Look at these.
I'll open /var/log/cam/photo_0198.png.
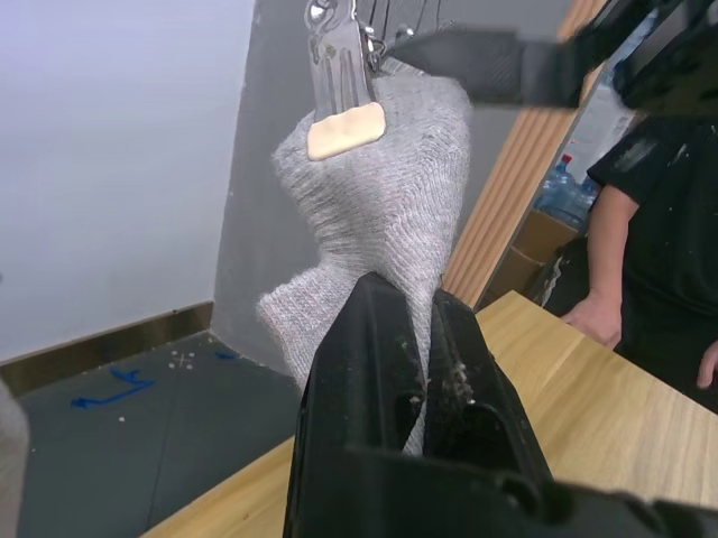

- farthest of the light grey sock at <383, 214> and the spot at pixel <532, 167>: the spot at pixel <532, 167>
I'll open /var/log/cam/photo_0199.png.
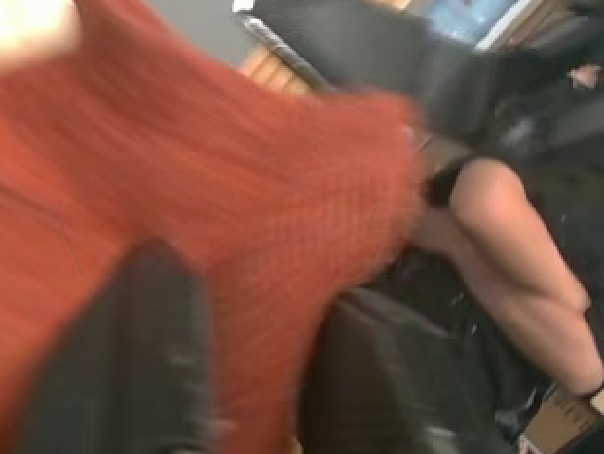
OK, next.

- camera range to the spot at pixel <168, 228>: 3.9 inches
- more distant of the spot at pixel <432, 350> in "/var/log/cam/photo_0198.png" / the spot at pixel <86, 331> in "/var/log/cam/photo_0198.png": the spot at pixel <86, 331> in "/var/log/cam/photo_0198.png"
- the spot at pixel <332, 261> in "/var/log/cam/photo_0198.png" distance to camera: 4.4 inches
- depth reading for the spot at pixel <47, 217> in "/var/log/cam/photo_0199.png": 3.8 inches
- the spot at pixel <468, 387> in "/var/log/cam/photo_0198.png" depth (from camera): 2.6 inches
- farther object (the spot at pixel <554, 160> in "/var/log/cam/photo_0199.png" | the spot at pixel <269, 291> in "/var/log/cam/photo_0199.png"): the spot at pixel <554, 160> in "/var/log/cam/photo_0199.png"
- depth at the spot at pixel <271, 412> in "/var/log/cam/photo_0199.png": 3.5 inches
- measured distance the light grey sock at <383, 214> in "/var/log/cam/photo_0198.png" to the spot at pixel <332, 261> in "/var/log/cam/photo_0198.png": 0.9 inches
